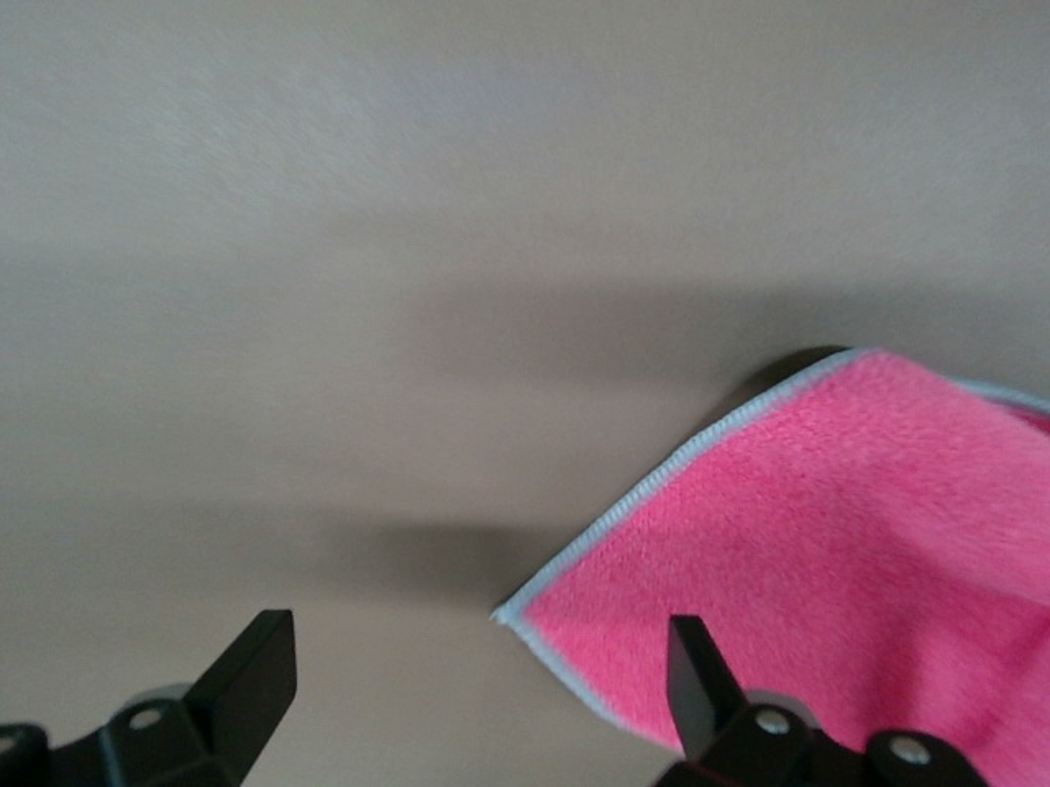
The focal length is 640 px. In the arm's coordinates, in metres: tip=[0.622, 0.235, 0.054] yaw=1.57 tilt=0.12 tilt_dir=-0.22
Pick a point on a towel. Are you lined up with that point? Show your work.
Towel: pixel (822, 541)
Where the gripper would land: (499, 535)
Error right in the image ≈ 0.107 m
Error up in the image ≈ -0.001 m
Image right, in the arm's axes = (cos(yaw), sin(yaw)) = (cos(1.57), sin(1.57)) = (0.001, 1.000)
Image up, in the arm's axes = (-sin(yaw), cos(yaw)) = (-1.000, 0.001)
Move = error right × image right + error up × image up = 0.107 × (0.001, 1.000) + (-0.001) × (-1.000, 0.001) = (0.001, 0.107) m
Goal = tip + move = (0.622, 0.235) + (0.001, 0.107) = (0.623, 0.342) m
Length of the move = √(0.001² + 0.107²) = 0.107 m
Lined up (within 0.02 m)? 0.107 ≥ 0.02, so no
